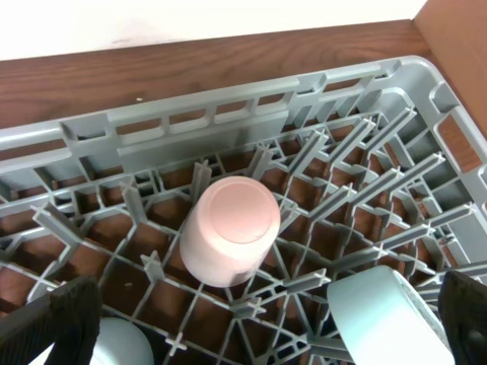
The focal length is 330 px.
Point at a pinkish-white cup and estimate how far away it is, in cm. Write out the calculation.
Position in the image: (230, 229)
Edges: (192, 209), (265, 253)
Apparent size = sqrt((265 - 192)^2 + (253 - 209)^2) = 85 px
True size ≈ 5.6 cm
Depth = focal length * true size / apparent size = 330 * 5.6 / 85 = 21.7 cm
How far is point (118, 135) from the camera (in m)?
0.26
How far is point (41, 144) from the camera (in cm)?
26.0
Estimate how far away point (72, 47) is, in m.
0.35
